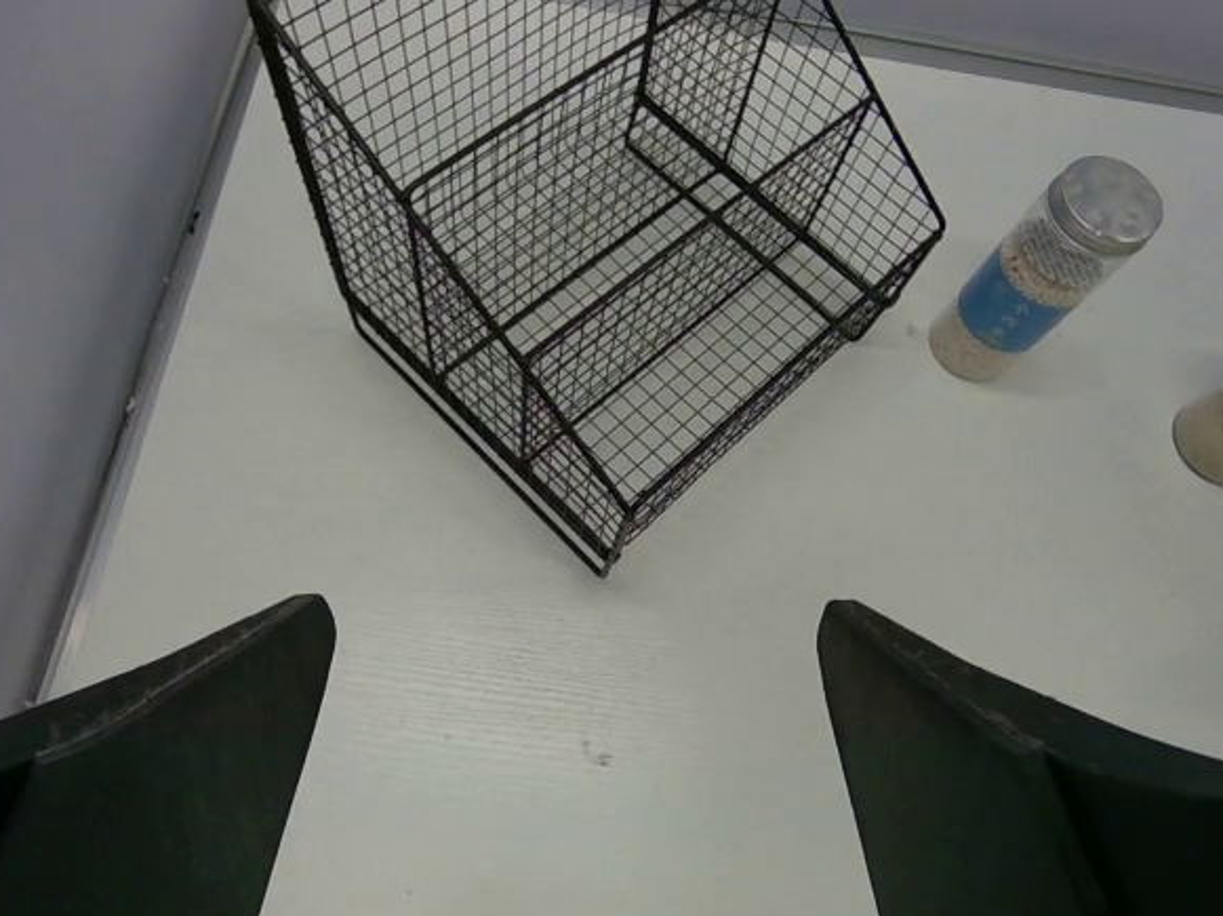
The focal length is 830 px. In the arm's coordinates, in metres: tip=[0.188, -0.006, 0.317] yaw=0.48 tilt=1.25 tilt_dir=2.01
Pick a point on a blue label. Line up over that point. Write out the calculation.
Blue label: at (1009, 321)
Going straight down, the gripper lands at: (532, 757)
Error right in the picture ≈ 0.275 m
Error up in the picture ≈ 0.249 m
Picture right, in the arm's axes = (cos(yaw), sin(yaw)) = (cos(0.48), sin(0.48)) = (0.887, 0.462)
Picture up, in the arm's axes = (-sin(yaw), cos(yaw)) = (-0.462, 0.887)
Move = error right × picture right + error up × picture up = 0.275 × (0.887, 0.462) + 0.249 × (-0.462, 0.887) = (0.129, 0.348) m
New position = tip + move = (0.188, -0.006) + (0.129, 0.348) = (0.317, 0.342) m
Length of the move = √(0.129² + 0.348²) = 0.371 m
Lined up to begin with (within 0.02 m)? 0.371 ≥ 0.02, so no
